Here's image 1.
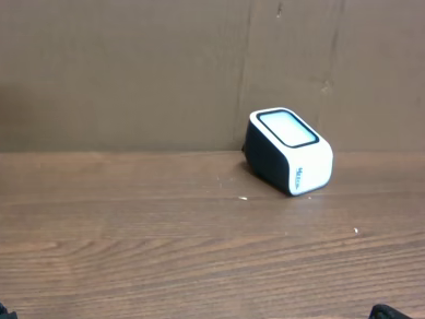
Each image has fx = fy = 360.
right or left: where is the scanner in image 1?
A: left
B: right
B
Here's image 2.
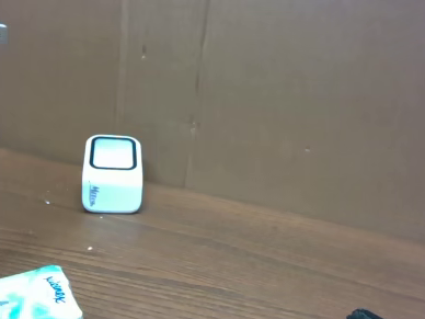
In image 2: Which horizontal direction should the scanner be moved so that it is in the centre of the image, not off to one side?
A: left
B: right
B
